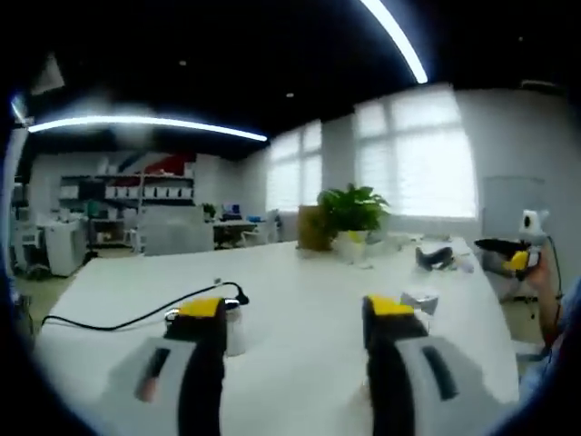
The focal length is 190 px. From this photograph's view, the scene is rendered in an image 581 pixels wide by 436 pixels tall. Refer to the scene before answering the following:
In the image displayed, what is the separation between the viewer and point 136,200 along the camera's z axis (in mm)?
3410

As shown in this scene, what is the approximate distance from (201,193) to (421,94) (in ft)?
17.133

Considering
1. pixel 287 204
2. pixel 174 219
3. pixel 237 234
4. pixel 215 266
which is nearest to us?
pixel 215 266

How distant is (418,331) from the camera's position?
0.062m

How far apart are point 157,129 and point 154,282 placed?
4.730m

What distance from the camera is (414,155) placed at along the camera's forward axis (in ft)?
6.623

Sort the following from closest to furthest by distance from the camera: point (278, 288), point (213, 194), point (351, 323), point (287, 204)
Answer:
point (351, 323) → point (278, 288) → point (287, 204) → point (213, 194)

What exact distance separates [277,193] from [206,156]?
2.480 metres

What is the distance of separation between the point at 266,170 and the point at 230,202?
1.559m

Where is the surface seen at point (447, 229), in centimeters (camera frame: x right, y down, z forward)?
(177.4, 15.9, 169.6)

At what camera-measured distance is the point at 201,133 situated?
405.2 cm

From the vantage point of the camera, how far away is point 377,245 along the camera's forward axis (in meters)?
1.107

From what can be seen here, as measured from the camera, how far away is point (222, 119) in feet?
10.971

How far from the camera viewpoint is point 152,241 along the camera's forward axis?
1008mm

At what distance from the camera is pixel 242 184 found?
5407mm

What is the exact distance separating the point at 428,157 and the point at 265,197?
11.627 feet

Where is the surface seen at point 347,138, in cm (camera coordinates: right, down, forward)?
(82.7, -123.7, 278.7)

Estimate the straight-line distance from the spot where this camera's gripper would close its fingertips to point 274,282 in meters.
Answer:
0.481

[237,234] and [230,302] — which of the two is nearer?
[230,302]

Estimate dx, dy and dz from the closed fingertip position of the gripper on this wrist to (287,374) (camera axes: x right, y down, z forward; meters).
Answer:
(-0.009, 0.170, 0.071)

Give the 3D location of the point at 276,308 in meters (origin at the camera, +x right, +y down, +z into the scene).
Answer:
(-0.045, 0.214, 0.401)

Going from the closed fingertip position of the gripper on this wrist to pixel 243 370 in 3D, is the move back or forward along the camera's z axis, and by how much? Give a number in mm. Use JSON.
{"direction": "forward", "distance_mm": 72}

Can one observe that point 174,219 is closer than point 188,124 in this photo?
Yes

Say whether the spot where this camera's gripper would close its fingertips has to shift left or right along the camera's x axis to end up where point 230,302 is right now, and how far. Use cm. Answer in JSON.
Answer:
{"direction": "left", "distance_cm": 9.4}

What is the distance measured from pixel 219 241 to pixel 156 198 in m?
2.304

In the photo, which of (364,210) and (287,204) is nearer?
(364,210)

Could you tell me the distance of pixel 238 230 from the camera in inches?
125.44
